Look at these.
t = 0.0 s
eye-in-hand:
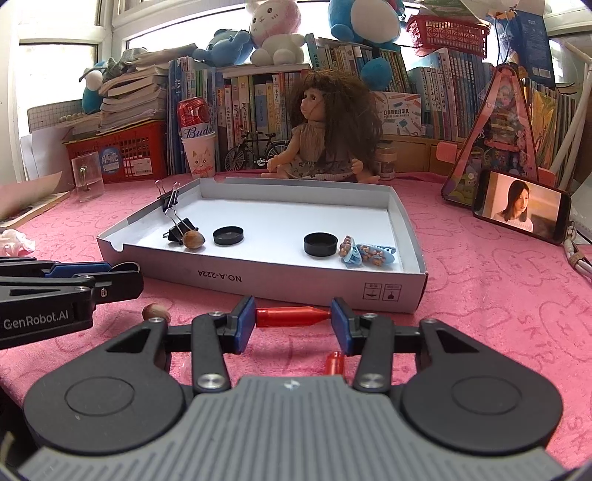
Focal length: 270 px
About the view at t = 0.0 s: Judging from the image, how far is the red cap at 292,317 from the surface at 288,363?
38 mm
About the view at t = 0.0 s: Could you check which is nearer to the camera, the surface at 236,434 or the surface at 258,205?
the surface at 236,434
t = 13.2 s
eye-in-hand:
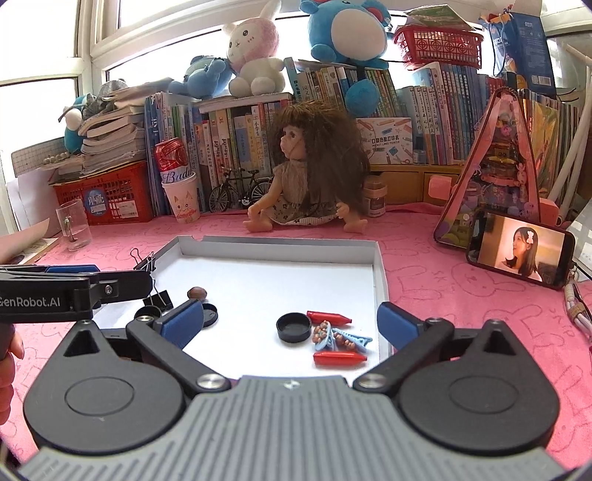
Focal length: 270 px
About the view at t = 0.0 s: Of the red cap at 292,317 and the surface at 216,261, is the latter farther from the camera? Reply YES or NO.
YES
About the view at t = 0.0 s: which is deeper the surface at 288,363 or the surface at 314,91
the surface at 314,91
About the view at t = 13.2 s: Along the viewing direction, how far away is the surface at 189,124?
566 mm
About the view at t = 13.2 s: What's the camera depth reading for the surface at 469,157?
324 mm
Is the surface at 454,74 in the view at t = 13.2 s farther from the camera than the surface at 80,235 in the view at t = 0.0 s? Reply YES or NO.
YES
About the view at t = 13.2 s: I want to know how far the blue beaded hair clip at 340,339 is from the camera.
228 mm
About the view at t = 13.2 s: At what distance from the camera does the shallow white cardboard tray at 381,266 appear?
298 mm
